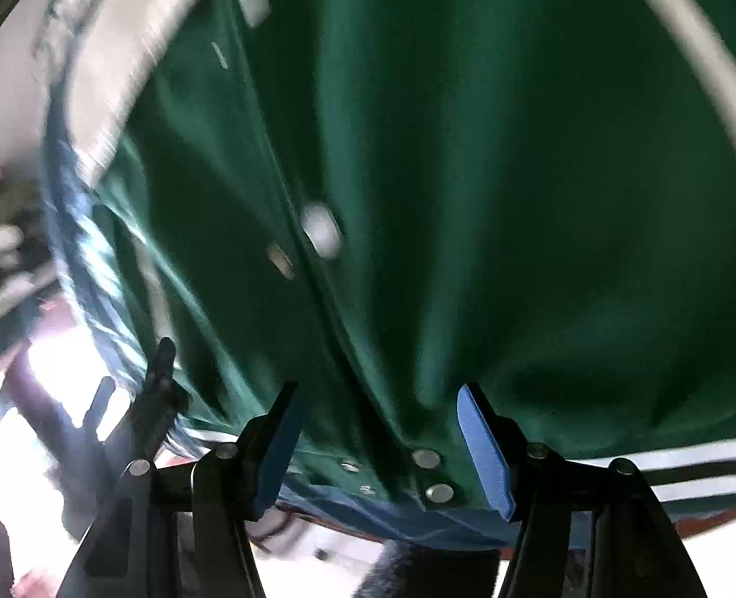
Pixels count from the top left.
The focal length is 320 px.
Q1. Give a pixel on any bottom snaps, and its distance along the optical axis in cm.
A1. (x=427, y=459), 13.6 centimetres

